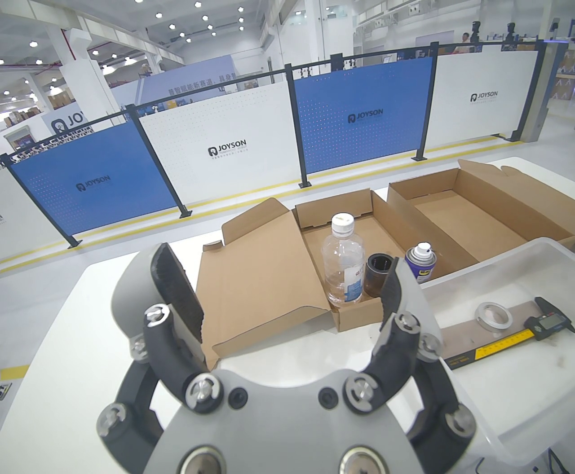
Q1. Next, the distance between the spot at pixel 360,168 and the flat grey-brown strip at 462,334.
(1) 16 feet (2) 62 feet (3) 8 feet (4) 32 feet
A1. (3) 8 feet

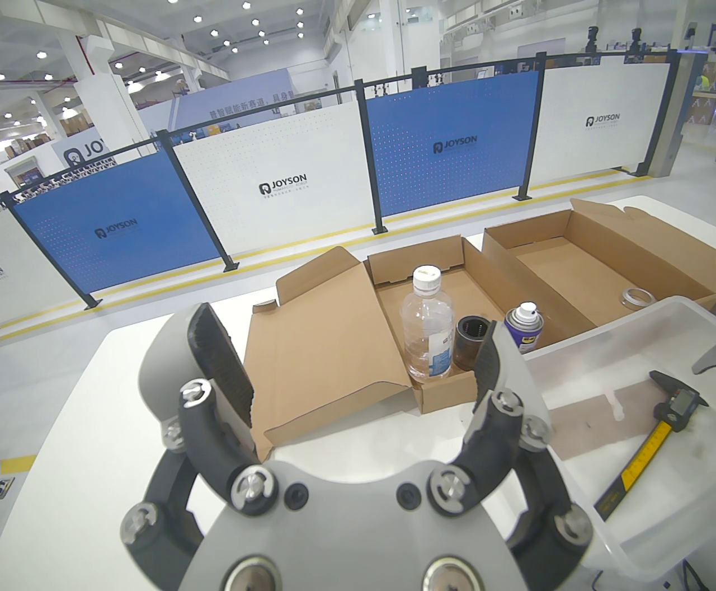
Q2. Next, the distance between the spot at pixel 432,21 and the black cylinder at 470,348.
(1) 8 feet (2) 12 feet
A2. (2) 12 feet

